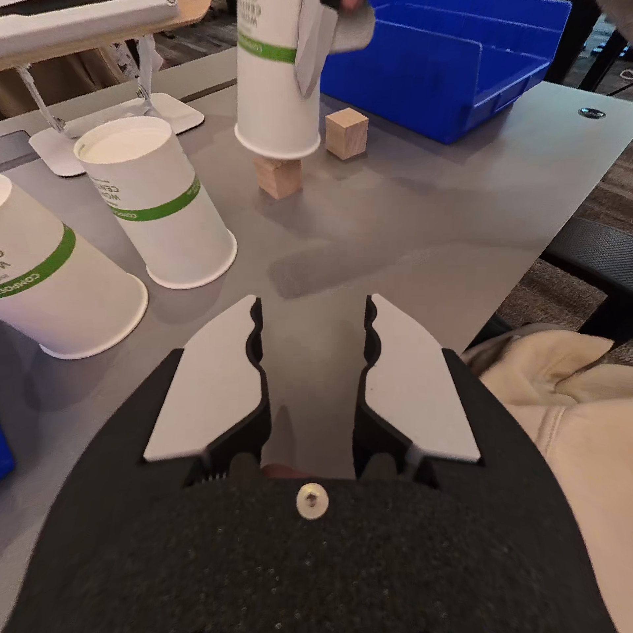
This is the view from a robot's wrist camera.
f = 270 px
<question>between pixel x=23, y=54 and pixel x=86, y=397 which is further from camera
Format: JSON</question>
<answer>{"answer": "pixel x=23, y=54"}</answer>
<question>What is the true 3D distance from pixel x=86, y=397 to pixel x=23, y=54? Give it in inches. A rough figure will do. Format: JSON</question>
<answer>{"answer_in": 13}</answer>
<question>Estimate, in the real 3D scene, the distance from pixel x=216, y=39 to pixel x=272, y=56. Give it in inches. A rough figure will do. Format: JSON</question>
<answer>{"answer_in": 168}</answer>
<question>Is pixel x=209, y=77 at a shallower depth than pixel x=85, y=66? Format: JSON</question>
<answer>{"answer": true}</answer>
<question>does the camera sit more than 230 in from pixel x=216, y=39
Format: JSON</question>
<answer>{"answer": false}</answer>
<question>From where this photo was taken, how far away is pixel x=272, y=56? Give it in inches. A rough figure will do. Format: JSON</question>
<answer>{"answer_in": 8}</answer>
